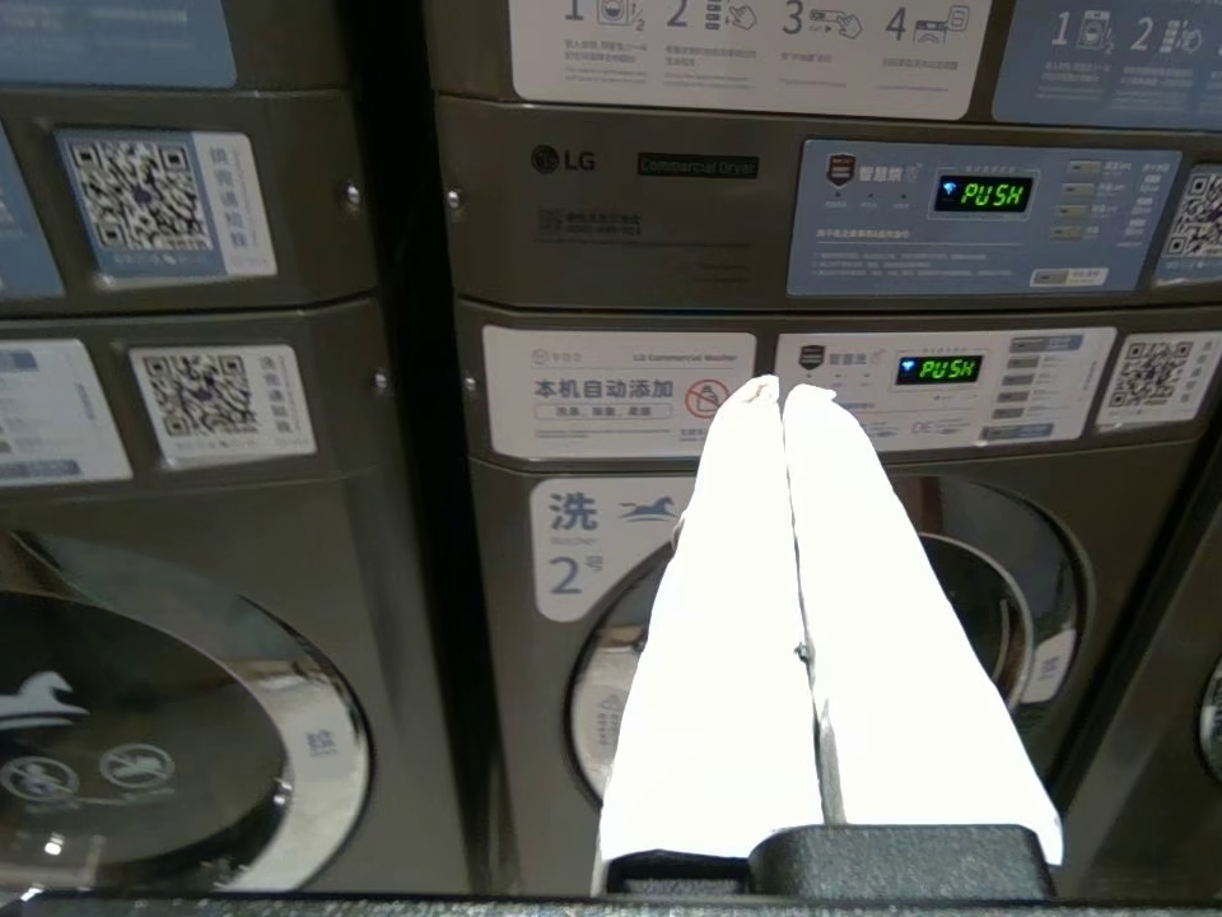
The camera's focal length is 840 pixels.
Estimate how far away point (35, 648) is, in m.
0.673
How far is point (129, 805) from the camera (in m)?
0.771
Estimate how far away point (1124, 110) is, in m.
0.553
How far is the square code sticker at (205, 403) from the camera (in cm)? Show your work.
Actual size ~ 10.2 cm
Edges: (147, 409), (303, 395)
Size in the image = sqrt((303 - 147)**2 + (409 - 395)**2) = 157 px
Depth = focal length * actual size / size in the image = 840 * 10.2 / 157 = 54.6 cm
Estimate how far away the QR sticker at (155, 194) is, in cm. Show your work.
Actual size ~ 6.5 cm
Edges: (82, 194), (200, 194)
Size in the image = 200 - 82 = 118 px
Depth = focal length * actual size / size in the image = 840 * 6.5 / 118 = 46.3 cm
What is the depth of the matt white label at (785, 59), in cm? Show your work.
Actual size ~ 28.5 cm
Edges: (512, 59), (979, 59)
Size in the image = 979 - 512 = 467 px
Depth = focal length * actual size / size in the image = 840 * 28.5 / 467 = 51.3 cm
